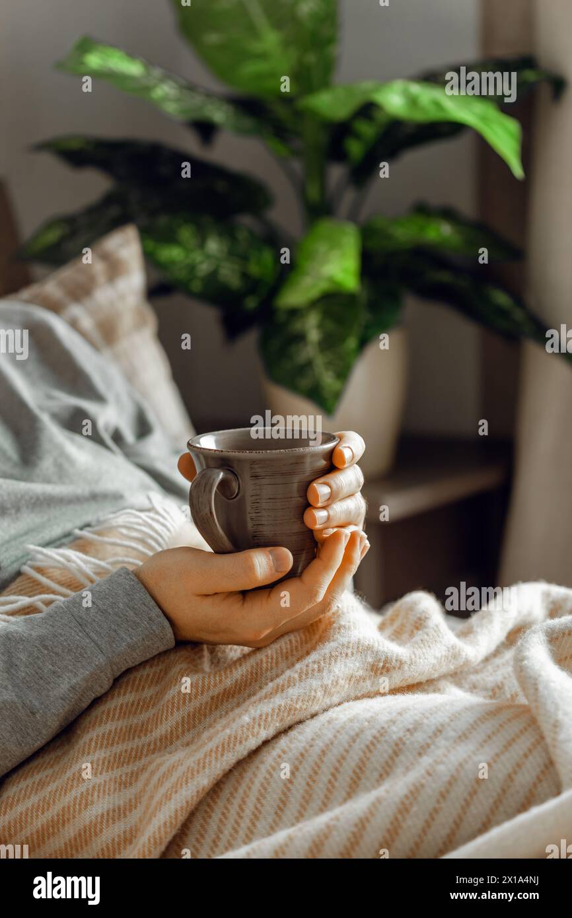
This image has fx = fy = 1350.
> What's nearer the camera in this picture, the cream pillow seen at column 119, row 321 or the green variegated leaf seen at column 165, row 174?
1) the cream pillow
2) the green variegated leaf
1
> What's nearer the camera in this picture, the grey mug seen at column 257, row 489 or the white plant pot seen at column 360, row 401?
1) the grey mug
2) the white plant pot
1
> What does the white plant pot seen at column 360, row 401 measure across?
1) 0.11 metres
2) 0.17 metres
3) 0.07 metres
2
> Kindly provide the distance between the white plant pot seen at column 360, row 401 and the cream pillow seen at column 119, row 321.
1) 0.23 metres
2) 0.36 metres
2
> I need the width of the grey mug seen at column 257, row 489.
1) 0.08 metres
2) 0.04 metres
1
